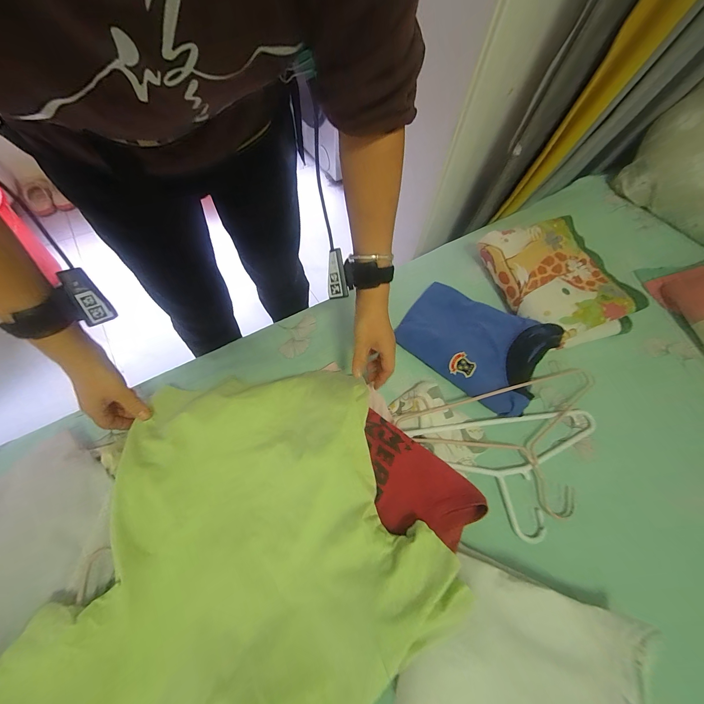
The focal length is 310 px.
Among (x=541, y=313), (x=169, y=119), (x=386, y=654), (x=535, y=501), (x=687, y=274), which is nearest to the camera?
(x=169, y=119)

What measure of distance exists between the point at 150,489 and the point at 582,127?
3.120ft

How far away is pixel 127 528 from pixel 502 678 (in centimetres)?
46.1

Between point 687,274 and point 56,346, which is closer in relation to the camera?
point 56,346

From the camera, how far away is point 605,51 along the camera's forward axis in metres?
0.491

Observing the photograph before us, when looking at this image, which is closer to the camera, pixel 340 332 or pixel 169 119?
pixel 169 119

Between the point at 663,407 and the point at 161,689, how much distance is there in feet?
3.007

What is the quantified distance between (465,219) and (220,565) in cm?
88.9

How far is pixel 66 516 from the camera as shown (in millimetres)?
364

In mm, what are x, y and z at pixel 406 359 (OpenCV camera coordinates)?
(102, 15, 577)

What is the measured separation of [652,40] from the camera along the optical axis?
45.7 cm

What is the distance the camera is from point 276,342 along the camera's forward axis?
1.907 feet

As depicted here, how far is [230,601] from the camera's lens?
1.245 ft

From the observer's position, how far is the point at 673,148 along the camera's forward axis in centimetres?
70.8

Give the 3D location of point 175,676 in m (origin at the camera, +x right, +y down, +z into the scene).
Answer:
(-0.194, 0.358, 0.338)

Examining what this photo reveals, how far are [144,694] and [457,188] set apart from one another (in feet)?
3.266

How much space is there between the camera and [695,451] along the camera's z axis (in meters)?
0.579

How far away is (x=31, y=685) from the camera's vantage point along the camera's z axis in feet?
0.978

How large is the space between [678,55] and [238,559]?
3.415ft

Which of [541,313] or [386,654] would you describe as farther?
[541,313]

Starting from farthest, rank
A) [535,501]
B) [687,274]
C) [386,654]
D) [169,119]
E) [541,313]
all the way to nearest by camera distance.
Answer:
[687,274] > [541,313] > [535,501] > [386,654] > [169,119]

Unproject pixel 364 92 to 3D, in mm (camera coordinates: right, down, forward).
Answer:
(11, -232, 274)

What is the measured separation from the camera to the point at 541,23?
51.9 centimetres
